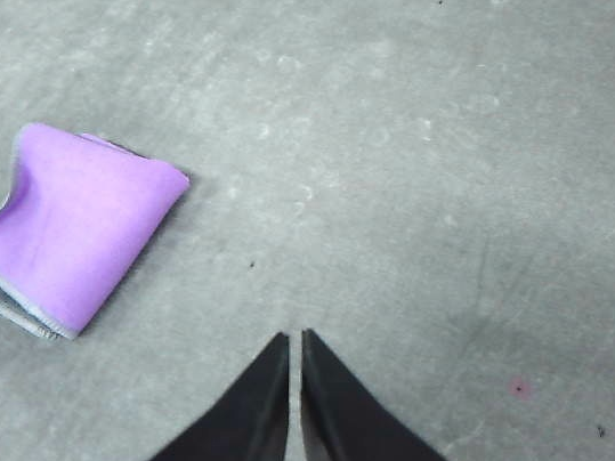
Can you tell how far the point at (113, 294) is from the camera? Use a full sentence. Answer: The point at (113, 294) appears at a camera distance of 32.5 cm.
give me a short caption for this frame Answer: Folded purple cloth on gray surface
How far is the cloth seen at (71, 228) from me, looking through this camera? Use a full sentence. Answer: The estimated depth of the cloth seen at (71, 228) from the camera is 34.4 cm.
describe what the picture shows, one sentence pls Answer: A folded purple cloth lies at the left on a worn gray surface with small specks and a pinkish spot, while the dark gripper tips show at the bottom edge.
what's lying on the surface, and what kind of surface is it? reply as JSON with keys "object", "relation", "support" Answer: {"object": "folded purple cloth", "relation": "on", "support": "gray speckled surface"}
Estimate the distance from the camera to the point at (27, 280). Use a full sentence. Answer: Relative to the camera, the point at (27, 280) sits at a depth of 33.2 cm.
